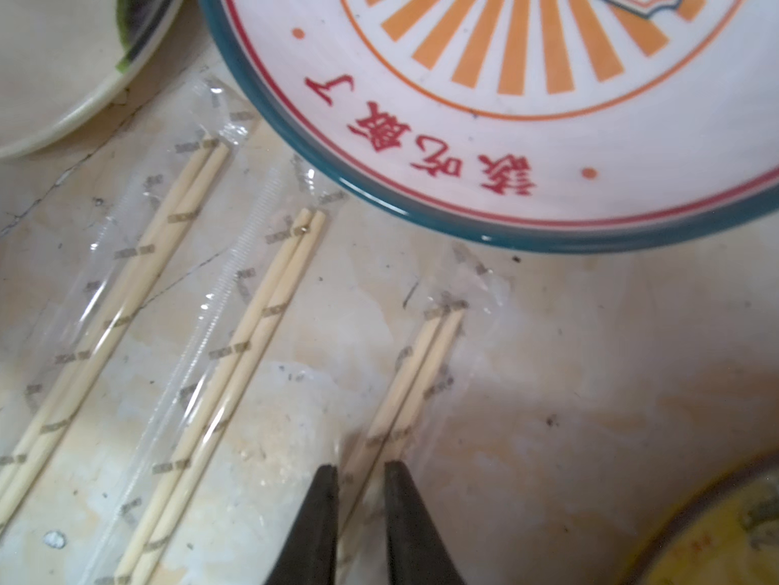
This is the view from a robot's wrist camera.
**Distance and direction, both horizontal and vertical, from the gripper's aim to the tan stick at 261,299?
A. 1.3 inches to the left, then 1.5 inches down B. 1.3 inches to the left, then 1.5 inches up C. 1.3 inches to the right, then 1.5 inches up D. 1.3 inches to the right, then 1.5 inches down**
B

**Along the approach vector, what's the offset from the TCP to the tan stick at 261,299?
A. 0.8 inches B. 2.5 inches C. 0.5 inches D. 1.5 inches**
D

